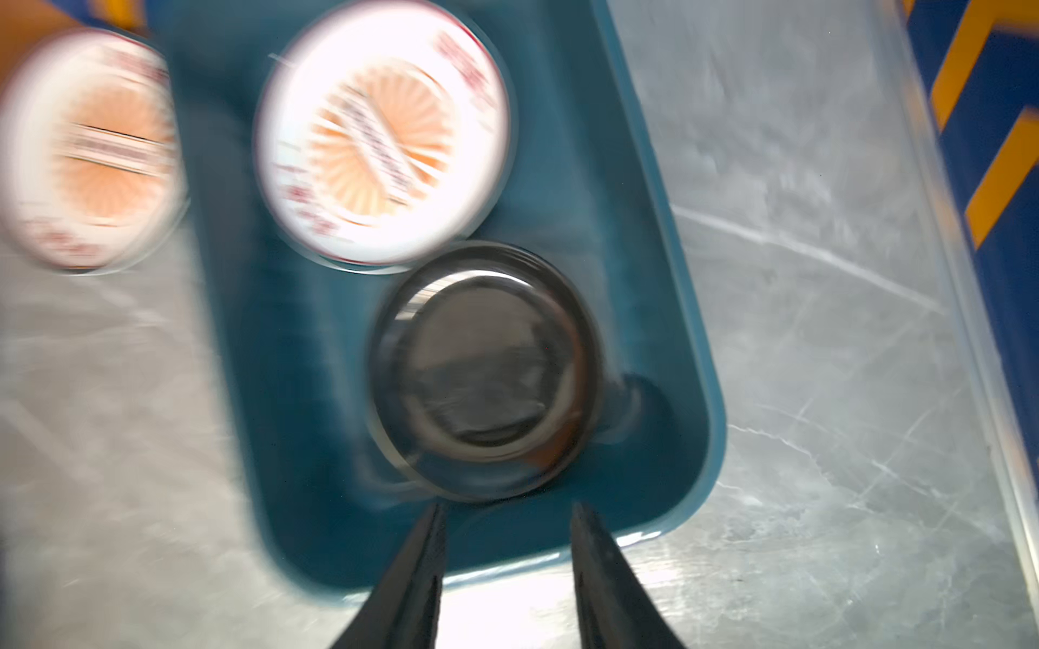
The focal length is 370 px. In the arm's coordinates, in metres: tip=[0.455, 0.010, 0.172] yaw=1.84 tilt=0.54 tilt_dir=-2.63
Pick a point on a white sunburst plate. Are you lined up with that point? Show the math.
White sunburst plate: at (384, 136)
Spot straight below the gripper: (535, 411)
Gap right in the image ≈ -0.100 m
Gap up in the image ≈ 0.172 m
Image right, in the arm's axes = (cos(yaw), sin(yaw)) = (cos(1.84), sin(1.84)) = (-0.266, 0.964)
Image up, in the arm's axes = (-sin(yaw), cos(yaw)) = (-0.964, -0.266)
Move = gap right × image right + gap up × image up = -0.100 × (-0.266, 0.964) + 0.172 × (-0.964, -0.266) = (-0.139, -0.142) m
Goal = tip + move = (0.455, 0.010) + (-0.139, -0.142) = (0.316, -0.132) m
Distance to move = √((-0.139)² + (-0.142)²) = 0.199 m
Lined up (within 0.02 m)? 0.199 ≥ 0.02, so no
